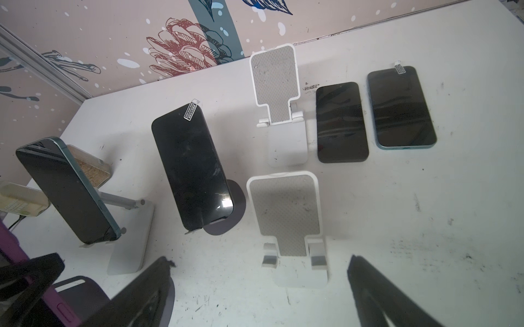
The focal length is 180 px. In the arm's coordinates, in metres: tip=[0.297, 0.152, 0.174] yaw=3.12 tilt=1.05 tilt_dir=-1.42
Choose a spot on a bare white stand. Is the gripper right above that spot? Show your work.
Bare white stand: at (284, 209)
Going straight down, the gripper lands at: (296, 275)
Offset right in the image ≈ 0.005 m (as if seen from straight overhead; perspective puts the point's pixel left of the landing spot)
Offset up in the image ≈ 0.049 m
Image right, in the arm's axes = (cos(yaw), sin(yaw)) = (cos(3.12), sin(3.12)) = (-1.000, 0.022)
Image up, in the arm's axes = (-sin(yaw), cos(yaw)) = (-0.022, -1.000)
Move = offset right × image right + offset up × image up = 0.005 × (-1.000, 0.022) + 0.049 × (-0.022, -1.000) = (-0.006, -0.049) m
Target = tip + move = (0.297, 0.152) + (-0.006, -0.049) = (0.291, 0.103) m
Length of the move = √((-0.006)² + (-0.049)²) = 0.049 m
Lined up (within 0.02 m)? 0.049 ≥ 0.02, so no
